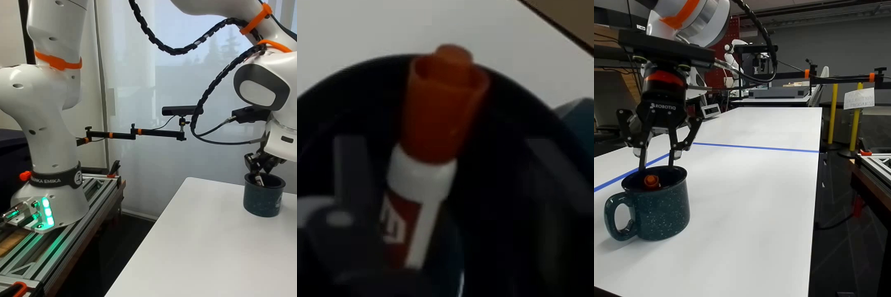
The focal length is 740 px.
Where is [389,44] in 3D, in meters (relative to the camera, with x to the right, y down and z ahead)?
(-0.022, -0.040, 0.287)

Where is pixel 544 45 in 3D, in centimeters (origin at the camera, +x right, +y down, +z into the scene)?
(3.9, -4.2, 31.2)

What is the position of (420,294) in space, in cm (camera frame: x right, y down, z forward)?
(-0.4, 1.9, 10.0)

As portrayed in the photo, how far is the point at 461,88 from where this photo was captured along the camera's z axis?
0.175 metres

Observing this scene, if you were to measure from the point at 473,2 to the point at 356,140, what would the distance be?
0.157 meters

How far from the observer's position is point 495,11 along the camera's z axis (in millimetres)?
307

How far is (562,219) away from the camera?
5.90 inches

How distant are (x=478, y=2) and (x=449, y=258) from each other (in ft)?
0.377

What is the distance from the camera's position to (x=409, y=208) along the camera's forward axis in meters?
0.192

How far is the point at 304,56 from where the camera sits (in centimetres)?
27.3

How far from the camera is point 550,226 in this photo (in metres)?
0.157

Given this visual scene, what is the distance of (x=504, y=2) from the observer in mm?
309

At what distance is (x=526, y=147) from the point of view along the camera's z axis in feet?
0.569

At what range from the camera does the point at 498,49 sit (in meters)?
0.304
